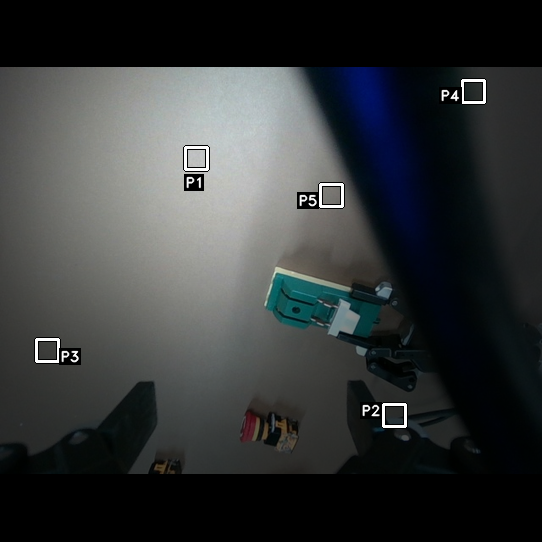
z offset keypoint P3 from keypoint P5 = 10 centimetres
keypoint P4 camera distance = 29 centimetres
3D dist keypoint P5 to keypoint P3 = 41 centimetres
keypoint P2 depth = 44 centimetres
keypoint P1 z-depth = 33 centimetres
